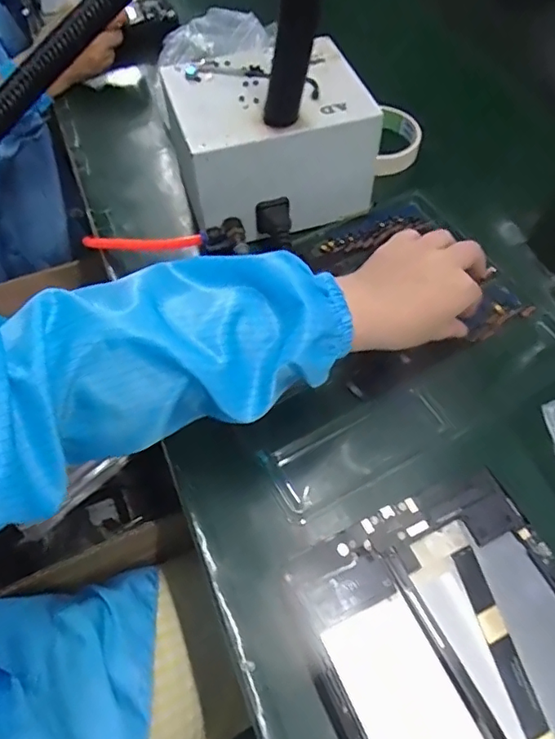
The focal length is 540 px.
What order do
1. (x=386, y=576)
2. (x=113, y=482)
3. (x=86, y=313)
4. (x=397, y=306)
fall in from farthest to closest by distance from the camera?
(x=113, y=482) > (x=397, y=306) > (x=386, y=576) > (x=86, y=313)

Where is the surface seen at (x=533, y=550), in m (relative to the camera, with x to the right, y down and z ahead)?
(0.153, 0.108, 0.323)

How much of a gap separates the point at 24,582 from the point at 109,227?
34.2cm

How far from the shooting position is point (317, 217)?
49.4 cm

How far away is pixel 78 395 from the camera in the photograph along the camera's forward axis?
0.283 metres

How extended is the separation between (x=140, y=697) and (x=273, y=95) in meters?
0.499

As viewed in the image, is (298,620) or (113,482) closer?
(298,620)

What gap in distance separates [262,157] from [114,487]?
45.5 centimetres

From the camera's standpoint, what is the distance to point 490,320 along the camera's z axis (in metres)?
0.443

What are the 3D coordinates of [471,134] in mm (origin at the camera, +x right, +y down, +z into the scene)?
(597, -725, 1665)

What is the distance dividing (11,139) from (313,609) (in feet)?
1.991

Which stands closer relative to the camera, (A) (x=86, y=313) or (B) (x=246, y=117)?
(A) (x=86, y=313)

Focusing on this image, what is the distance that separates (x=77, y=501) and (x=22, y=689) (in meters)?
0.254

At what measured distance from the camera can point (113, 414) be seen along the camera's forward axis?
29.9cm

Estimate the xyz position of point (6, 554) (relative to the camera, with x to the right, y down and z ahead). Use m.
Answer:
(-0.336, 0.229, 0.669)

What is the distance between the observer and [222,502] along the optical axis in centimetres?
37.0

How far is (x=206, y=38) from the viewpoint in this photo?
23.80 inches

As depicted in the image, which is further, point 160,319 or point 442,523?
point 442,523

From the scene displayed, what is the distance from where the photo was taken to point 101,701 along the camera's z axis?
0.437 meters

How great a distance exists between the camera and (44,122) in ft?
2.074

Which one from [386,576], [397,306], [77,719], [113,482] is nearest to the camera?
[386,576]

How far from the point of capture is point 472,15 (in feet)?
4.678

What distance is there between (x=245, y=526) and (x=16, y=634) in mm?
232
